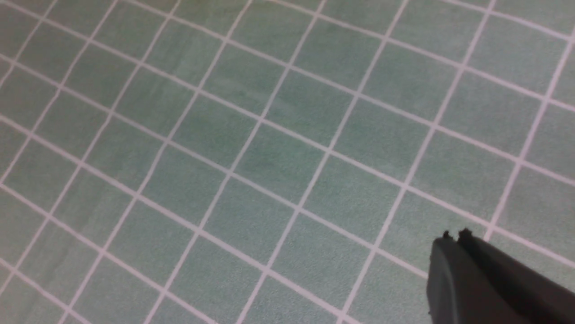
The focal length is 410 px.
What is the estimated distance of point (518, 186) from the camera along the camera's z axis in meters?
0.22

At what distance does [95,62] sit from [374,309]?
249 millimetres

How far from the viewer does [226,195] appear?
0.814 feet

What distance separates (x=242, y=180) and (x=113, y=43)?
0.14 metres

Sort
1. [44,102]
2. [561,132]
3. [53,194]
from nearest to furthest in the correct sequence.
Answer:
[561,132], [53,194], [44,102]

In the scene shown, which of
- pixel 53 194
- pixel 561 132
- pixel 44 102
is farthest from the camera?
pixel 44 102

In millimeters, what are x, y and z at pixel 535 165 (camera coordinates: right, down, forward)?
(129, -2, 221)

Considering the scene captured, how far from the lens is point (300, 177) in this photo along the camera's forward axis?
0.796 feet

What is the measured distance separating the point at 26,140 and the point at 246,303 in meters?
0.20

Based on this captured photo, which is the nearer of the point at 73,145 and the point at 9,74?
the point at 73,145

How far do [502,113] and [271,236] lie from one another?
0.487 ft

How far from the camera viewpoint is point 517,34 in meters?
0.24

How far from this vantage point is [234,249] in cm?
23.8

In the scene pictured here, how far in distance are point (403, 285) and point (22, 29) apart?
329 millimetres

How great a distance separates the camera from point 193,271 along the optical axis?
239 millimetres

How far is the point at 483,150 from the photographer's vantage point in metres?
0.23

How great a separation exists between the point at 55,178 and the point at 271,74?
15.9 cm

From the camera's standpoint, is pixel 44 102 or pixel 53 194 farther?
pixel 44 102

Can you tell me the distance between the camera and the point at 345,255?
0.23m

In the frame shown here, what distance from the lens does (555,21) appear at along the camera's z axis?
0.24 metres

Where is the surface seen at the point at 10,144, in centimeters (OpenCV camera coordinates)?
(-20.1, -1.8, 28.7)

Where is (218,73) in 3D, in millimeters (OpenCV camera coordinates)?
(-51, -64, 271)

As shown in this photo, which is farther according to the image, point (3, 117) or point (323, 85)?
point (3, 117)
